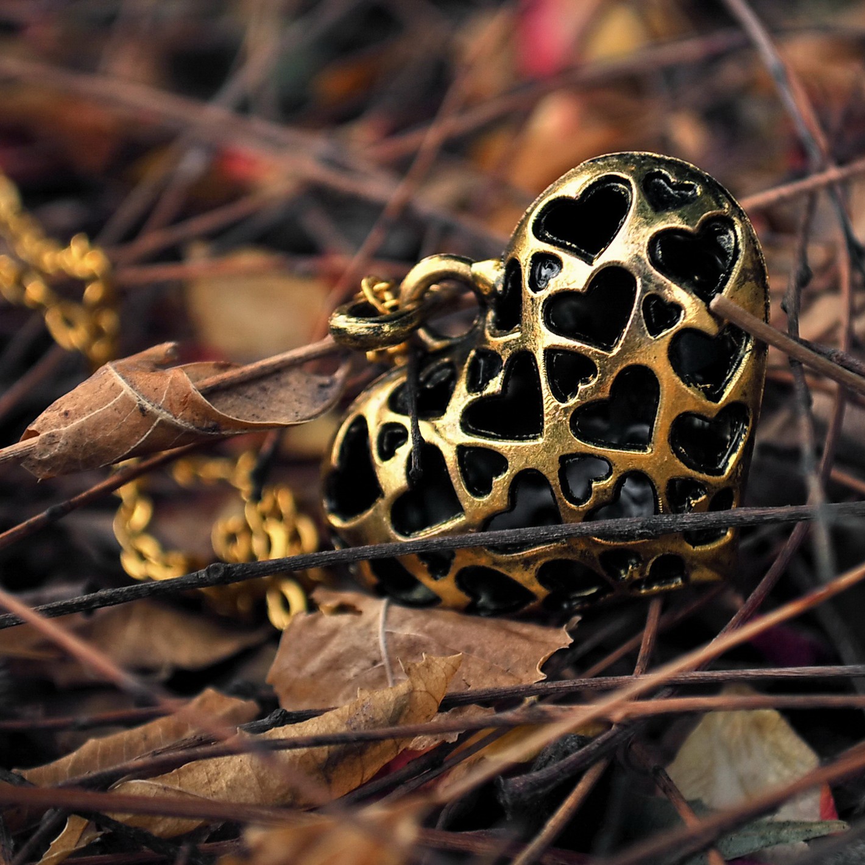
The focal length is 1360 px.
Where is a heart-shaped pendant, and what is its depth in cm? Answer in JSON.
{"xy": [563, 395], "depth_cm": 7.6}
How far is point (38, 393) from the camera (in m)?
0.105
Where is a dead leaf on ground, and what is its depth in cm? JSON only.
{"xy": [302, 761], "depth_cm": 7.1}
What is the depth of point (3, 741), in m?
0.081
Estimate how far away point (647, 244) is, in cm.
7.4
